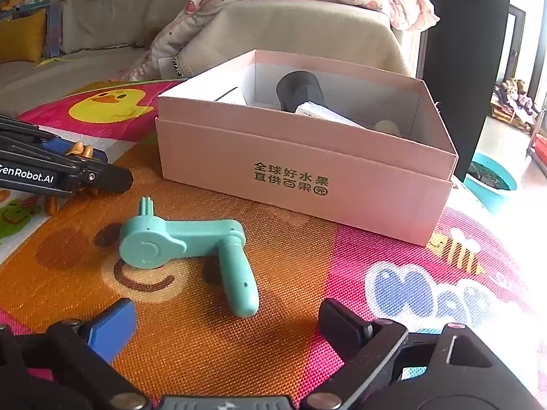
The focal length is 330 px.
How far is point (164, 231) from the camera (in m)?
0.168
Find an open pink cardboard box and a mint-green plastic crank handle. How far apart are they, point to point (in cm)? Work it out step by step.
Open pink cardboard box: at (311, 166), depth ~ 19.2 cm
Mint-green plastic crank handle: at (186, 244), depth ~ 17.5 cm
Offset in the image plane ~ 8.5 cm
Depth offset = 19.2 - 17.5 = 1.7 cm
Distance = sqrt(offset in the image plane**2 + depth offset**2) = sqrt(8.5**2 + 1.7**2) = 8.7 cm
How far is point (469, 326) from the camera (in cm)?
14.2
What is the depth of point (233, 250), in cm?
17.1
